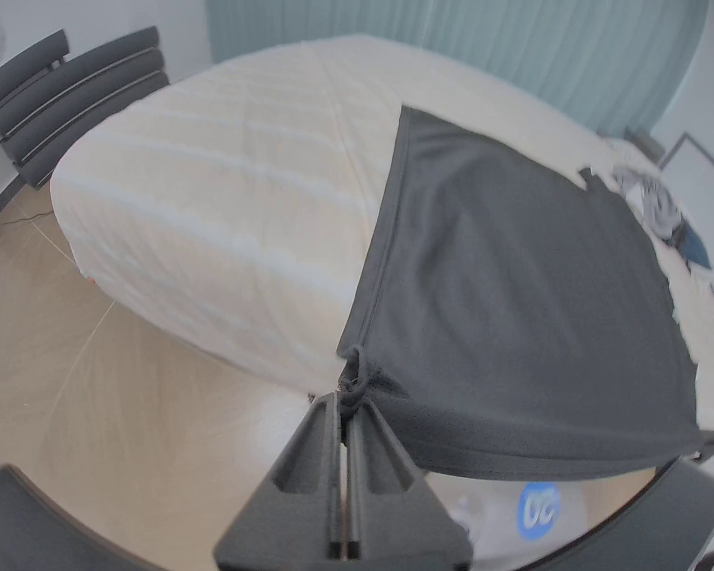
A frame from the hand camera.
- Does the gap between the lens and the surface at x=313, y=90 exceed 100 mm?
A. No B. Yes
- B
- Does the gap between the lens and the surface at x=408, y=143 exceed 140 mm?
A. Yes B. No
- A
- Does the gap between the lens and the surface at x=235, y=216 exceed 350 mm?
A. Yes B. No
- B
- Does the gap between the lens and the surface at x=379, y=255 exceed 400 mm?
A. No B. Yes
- A
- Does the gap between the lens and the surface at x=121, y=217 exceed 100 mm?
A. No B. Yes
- B
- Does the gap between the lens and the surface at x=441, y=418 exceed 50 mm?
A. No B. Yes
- B
